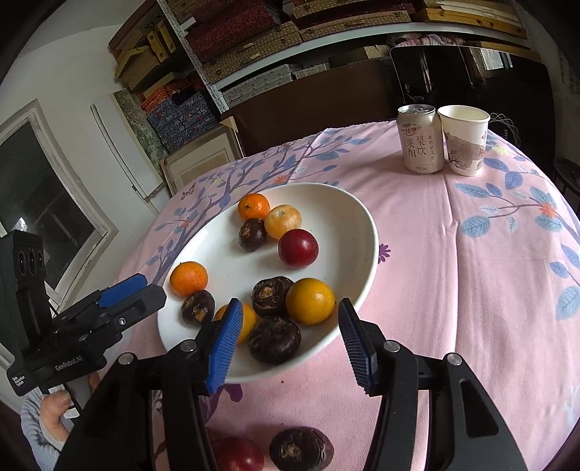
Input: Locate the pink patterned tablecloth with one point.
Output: column 471, row 290
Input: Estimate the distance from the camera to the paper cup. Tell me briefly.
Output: Roughly 18.3 cm from the viewpoint.
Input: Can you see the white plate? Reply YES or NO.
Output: YES
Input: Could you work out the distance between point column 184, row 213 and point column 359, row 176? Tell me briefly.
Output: I'd say 40.9 cm.
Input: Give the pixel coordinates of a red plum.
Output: column 298, row 248
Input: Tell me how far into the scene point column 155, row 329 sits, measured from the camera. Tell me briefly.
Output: Around 25.5 cm.
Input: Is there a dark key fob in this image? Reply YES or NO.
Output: NO
